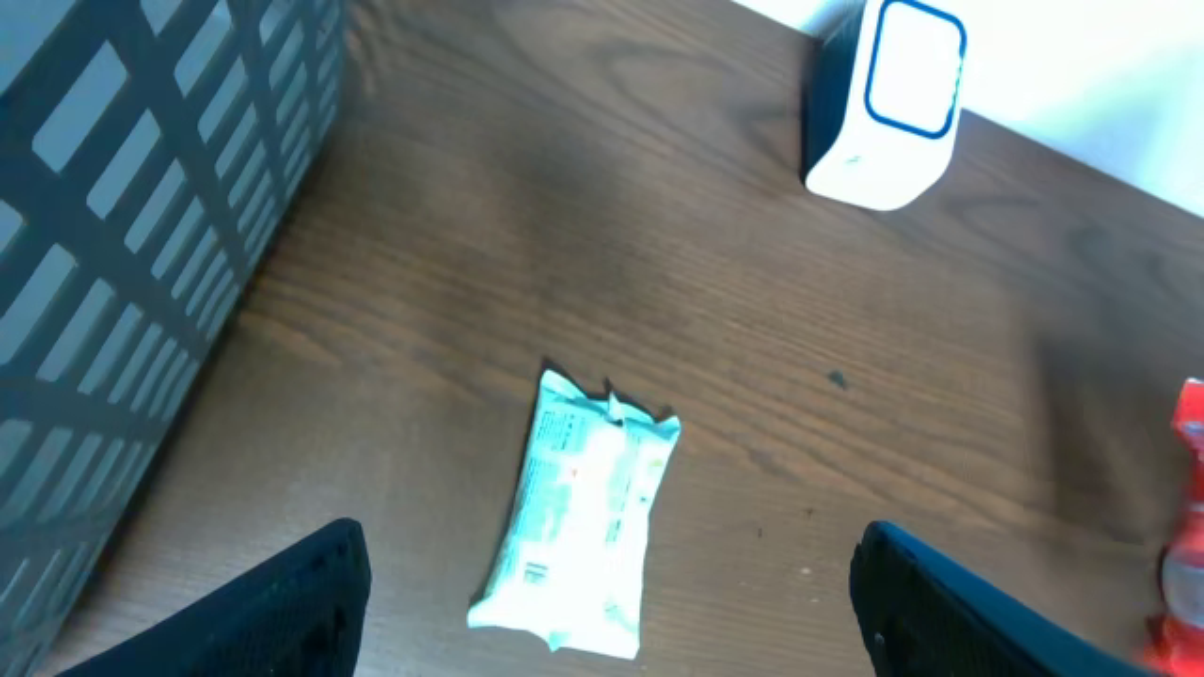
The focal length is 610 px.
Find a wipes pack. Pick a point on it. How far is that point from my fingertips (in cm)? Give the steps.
Where the fingertips would meet: at (600, 554), depth ≈ 9.5 cm
Wipes pack: at (567, 580), depth ≈ 30.2 cm
Ahead = object depth - fingertip depth = 30.2 - 9.5 = 20.7 cm
Right of the fingertips ≈ -1.9 cm
Down from the fingertips ≈ 8.6 cm
Straight-line distance = sqrt(ahead^2 + right^2 + down^2) = sqrt(20.7^2 + (-1.9)^2 + 8.6^2) = 22.5 cm
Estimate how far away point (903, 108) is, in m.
0.403
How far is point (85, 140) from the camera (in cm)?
12.1
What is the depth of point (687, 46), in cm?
44.8
